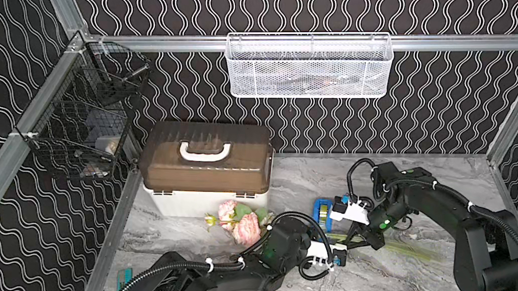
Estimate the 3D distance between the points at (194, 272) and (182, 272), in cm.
1.7
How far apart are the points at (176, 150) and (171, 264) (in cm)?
48.6
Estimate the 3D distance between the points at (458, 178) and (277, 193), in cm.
57.0
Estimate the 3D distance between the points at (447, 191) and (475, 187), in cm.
55.7
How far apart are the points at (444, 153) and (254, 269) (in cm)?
87.7
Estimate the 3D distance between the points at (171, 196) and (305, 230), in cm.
41.6
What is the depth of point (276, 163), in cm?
120.0
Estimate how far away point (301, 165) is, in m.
1.206
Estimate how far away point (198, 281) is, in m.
0.503
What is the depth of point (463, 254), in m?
0.582
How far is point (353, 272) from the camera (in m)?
0.966
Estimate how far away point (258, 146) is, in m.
0.950
